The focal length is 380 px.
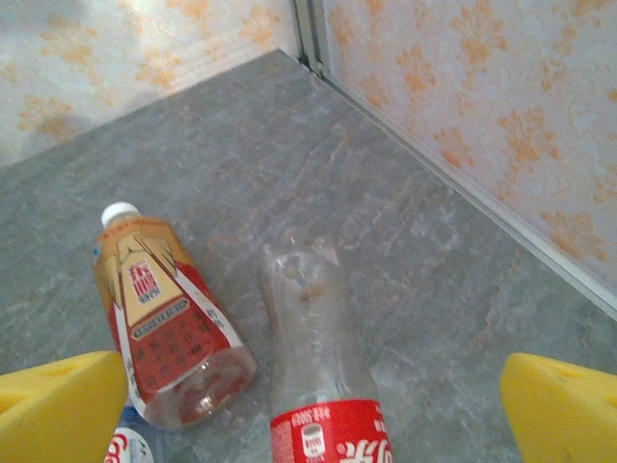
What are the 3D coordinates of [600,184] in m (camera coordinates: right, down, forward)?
(0.213, -0.032, 0.276)

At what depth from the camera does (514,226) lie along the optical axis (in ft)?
1.166

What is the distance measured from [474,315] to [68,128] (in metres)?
0.491

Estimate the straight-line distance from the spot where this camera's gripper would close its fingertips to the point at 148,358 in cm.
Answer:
15.0

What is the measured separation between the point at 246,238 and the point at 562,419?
0.281 m

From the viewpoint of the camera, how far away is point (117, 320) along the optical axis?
228mm

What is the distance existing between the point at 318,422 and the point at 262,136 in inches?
12.20

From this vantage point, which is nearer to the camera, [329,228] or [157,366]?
[157,366]

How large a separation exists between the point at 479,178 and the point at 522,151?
0.208 feet

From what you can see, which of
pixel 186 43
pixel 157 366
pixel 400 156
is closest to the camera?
pixel 157 366

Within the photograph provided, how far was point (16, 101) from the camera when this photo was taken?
1.358 ft

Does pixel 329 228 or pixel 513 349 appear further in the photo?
pixel 329 228

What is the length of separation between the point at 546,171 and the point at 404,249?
0.451ft

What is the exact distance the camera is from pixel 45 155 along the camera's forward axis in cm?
45.1

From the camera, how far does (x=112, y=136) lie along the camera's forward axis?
45.6cm

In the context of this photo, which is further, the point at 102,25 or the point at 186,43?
the point at 186,43

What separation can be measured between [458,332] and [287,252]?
0.439 feet

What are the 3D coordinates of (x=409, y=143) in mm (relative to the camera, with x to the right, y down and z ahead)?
(115, -101, 445)

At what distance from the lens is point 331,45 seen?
0.518 m

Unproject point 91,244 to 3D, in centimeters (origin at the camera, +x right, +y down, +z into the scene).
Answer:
(-20.9, 1.5, 35.3)

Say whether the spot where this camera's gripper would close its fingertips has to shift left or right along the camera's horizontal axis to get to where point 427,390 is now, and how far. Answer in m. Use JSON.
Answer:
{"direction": "right", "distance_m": 0.073}

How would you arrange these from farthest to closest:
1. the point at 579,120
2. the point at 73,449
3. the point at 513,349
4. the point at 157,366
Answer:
1. the point at 579,120
2. the point at 513,349
3. the point at 157,366
4. the point at 73,449

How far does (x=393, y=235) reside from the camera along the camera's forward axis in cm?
31.2

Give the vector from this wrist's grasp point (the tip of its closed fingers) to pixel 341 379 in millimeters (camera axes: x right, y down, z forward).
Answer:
(18, 62, 148)

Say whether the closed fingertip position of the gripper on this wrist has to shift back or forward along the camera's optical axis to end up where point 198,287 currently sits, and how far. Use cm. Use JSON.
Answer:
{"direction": "forward", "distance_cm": 14.8}

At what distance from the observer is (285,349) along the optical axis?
25.3cm

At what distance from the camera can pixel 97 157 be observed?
0.434 metres
